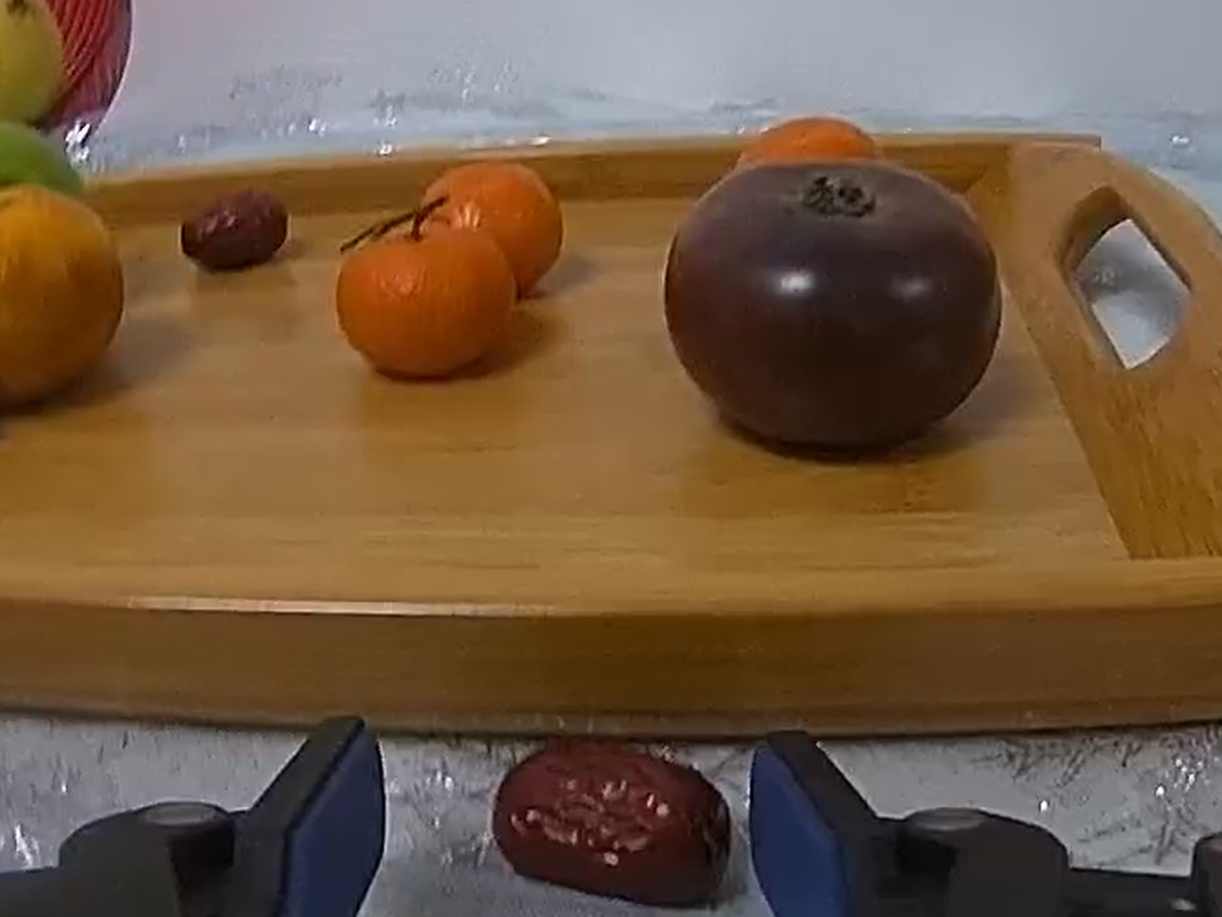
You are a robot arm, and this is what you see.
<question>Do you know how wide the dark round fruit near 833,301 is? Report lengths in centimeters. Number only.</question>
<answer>6.3</answer>
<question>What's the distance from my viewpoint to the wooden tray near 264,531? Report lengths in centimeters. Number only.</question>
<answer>24.8</answer>
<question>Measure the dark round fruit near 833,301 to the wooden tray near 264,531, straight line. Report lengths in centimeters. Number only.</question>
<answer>11.2</answer>
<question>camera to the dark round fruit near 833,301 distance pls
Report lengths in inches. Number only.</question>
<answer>9.3</answer>
